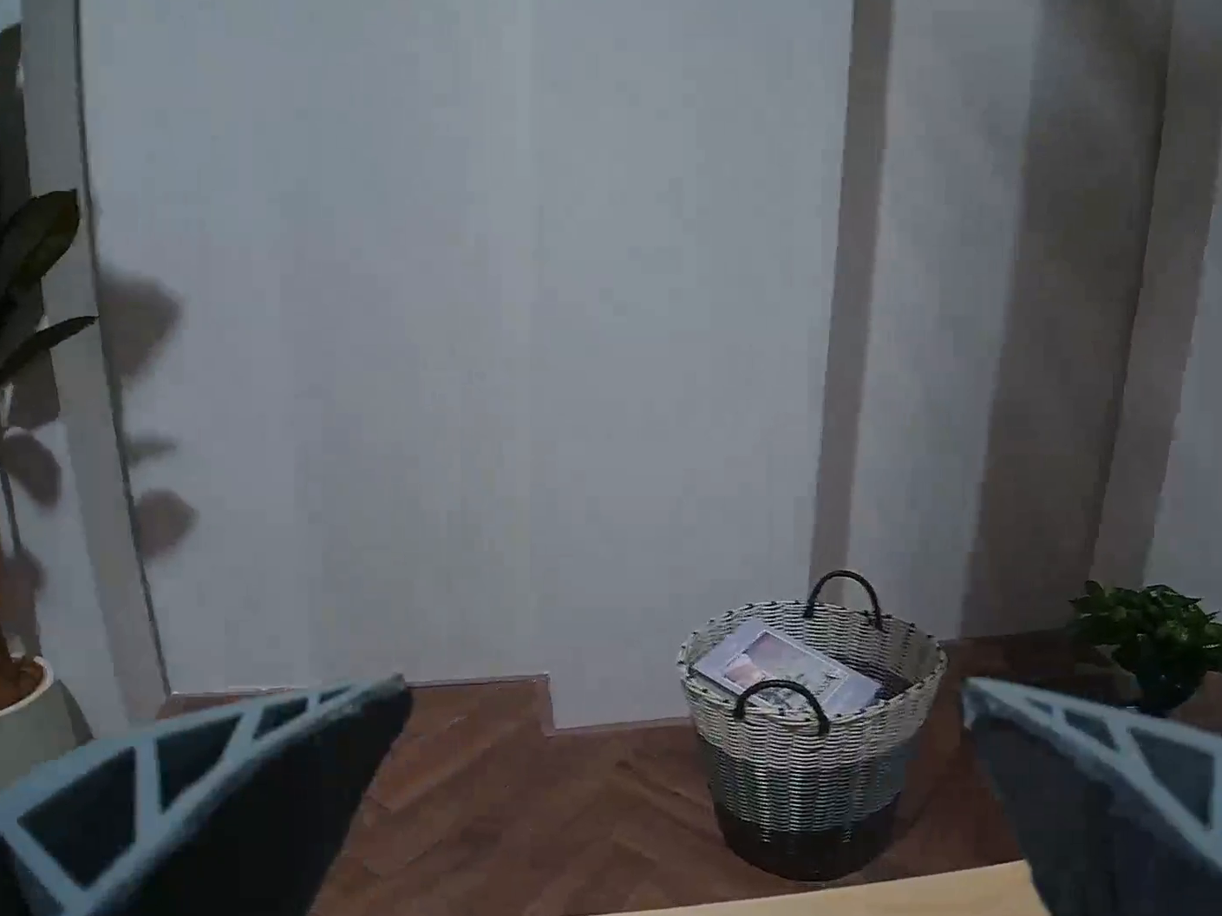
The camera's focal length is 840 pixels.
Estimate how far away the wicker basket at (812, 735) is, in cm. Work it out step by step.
True size ≈ 34.9 cm
Edge pixels: (705, 760), (936, 697)
Size in the image = sqrt((936 - 705)^2 + (760 - 697)^2) = 239 px
Depth = focal length * true size / size in the image = 840 * 34.9 / 239 = 122.7 cm
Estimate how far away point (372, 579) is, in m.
1.66
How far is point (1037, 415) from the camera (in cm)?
185.2
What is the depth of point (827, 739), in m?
1.13
